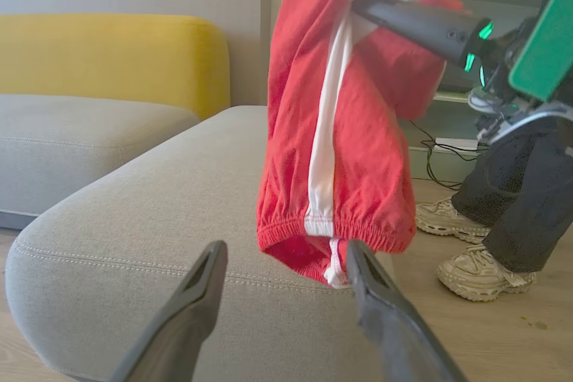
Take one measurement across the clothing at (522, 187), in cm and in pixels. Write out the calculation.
True size ≈ 28.9 cm
Opposite edges: (490, 149), (562, 234)
Size in pixels = √((562 − 490)² + (234 − 149)²) = 111 px
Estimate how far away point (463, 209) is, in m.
1.035
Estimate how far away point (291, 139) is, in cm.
21.3
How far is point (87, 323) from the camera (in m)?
0.399
